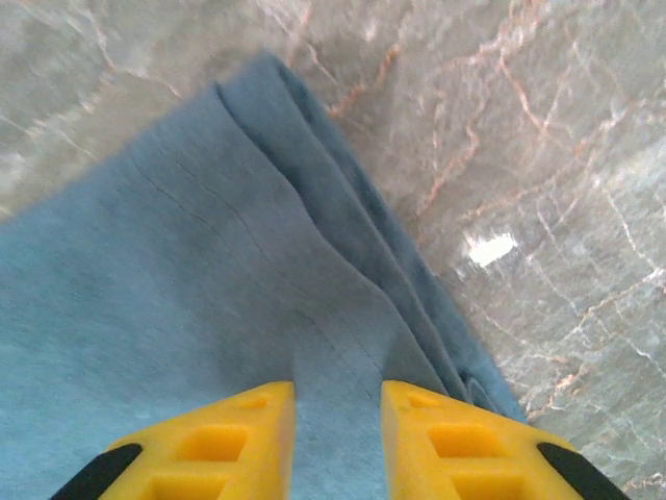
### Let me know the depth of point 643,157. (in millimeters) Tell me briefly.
88 millimeters from the camera.

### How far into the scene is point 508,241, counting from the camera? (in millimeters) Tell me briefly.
Close to 93 millimeters.

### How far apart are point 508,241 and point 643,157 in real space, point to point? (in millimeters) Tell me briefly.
33 millimeters

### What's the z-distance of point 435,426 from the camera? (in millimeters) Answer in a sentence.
Point 435,426 sits about 70 millimeters away.

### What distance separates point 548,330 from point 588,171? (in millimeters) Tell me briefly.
Roughly 40 millimeters.

